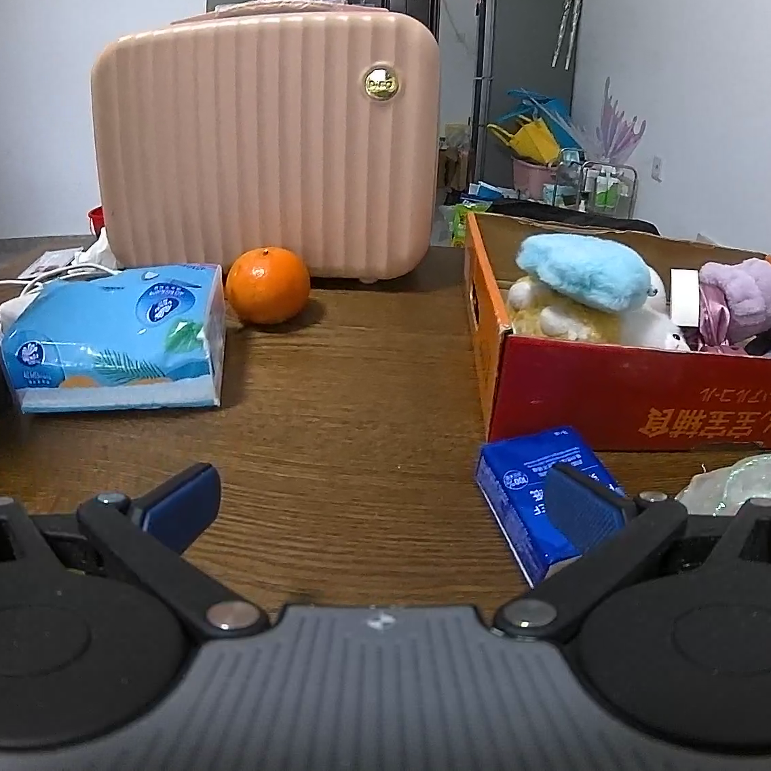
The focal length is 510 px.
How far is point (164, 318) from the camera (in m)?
0.27
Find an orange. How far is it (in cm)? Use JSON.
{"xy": [268, 286], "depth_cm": 35.6}
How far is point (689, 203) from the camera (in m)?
1.41
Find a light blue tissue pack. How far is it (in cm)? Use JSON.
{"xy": [115, 341], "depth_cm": 25.8}
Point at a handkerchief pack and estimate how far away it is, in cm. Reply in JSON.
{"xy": [529, 486], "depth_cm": 20.8}
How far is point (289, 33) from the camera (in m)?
0.33
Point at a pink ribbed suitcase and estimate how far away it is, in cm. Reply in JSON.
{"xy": [265, 147], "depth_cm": 37.7}
